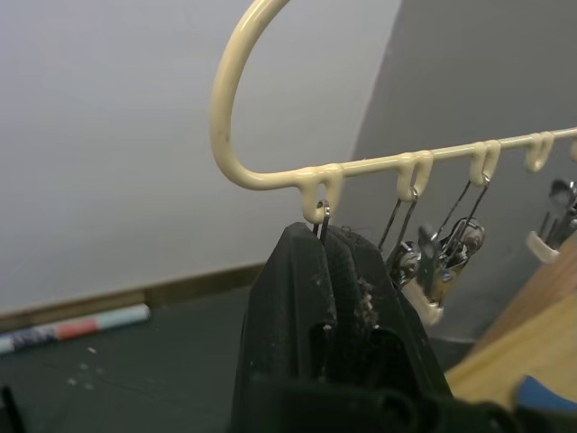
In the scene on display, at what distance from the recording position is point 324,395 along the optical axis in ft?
0.166

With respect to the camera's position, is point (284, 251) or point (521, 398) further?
point (521, 398)

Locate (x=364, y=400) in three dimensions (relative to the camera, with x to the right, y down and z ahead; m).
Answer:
(0.011, 0.026, 0.050)

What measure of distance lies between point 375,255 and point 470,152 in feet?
0.312

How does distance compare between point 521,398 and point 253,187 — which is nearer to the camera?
point 253,187

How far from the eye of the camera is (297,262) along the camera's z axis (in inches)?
2.90

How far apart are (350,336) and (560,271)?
555 millimetres

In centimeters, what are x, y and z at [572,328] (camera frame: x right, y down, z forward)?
(32.2, 12.9, 39.3)

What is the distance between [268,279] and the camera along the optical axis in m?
0.075

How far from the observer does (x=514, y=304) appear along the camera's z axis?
1.411 ft

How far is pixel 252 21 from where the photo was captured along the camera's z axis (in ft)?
0.262

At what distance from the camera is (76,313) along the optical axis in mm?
919

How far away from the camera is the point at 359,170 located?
113 millimetres

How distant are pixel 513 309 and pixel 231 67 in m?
0.471

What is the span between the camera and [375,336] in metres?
0.063

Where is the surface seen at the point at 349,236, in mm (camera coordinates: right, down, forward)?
(15, 5, 86)

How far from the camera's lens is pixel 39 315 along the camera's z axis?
0.868m

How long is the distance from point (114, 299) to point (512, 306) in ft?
3.049

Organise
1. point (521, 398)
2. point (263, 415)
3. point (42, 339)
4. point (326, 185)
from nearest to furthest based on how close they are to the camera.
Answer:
point (263, 415)
point (326, 185)
point (521, 398)
point (42, 339)

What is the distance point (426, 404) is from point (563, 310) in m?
0.488

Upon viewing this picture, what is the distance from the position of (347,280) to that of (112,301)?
1043 mm

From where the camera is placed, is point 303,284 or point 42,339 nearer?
point 303,284

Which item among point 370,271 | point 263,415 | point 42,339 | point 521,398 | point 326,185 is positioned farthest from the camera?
point 42,339
